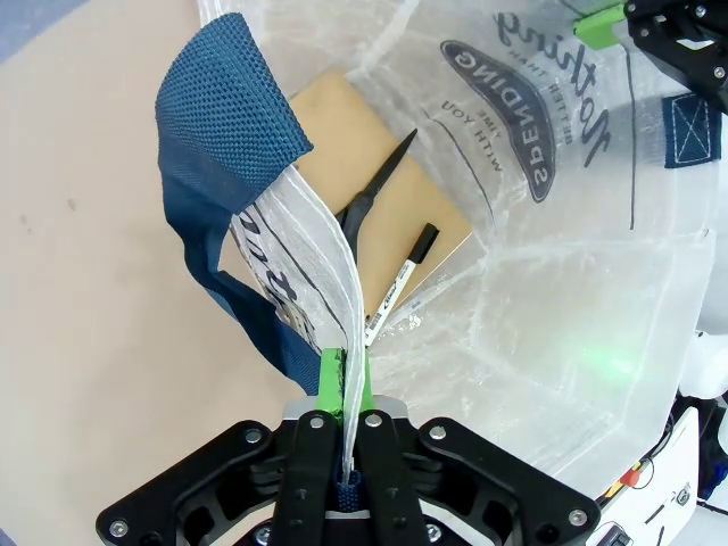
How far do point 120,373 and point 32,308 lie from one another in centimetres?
11.3

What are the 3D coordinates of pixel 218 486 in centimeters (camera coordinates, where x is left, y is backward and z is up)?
(3.6, -8.9, -5.1)

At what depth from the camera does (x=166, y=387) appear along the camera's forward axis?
1.163 feet

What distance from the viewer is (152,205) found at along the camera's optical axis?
1.099 ft

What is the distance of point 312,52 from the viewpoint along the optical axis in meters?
0.35

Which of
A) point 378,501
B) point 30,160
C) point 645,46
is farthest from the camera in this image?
point 30,160

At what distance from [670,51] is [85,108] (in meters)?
0.43

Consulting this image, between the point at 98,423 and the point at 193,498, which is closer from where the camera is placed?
the point at 193,498

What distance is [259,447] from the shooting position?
0.10 m

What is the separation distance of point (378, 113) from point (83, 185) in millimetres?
294

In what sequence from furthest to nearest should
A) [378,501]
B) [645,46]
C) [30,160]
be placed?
[30,160] → [645,46] → [378,501]

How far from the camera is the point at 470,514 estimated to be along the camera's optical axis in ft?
0.31

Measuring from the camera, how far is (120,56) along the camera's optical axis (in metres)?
0.30

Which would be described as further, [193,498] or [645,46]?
[645,46]

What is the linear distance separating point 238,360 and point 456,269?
0.24 metres

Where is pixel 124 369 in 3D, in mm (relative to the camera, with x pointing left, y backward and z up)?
(228, -341, -86)

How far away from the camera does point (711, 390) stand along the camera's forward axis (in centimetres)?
48.4

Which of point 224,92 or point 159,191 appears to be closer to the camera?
point 224,92

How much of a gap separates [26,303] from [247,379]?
0.786 feet

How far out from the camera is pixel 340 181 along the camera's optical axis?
0.38 metres

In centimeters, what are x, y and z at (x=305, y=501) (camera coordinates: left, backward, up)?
(1.2, -7.8, -4.7)

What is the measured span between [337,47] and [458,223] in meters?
0.22

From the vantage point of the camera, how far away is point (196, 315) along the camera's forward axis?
1.170 feet
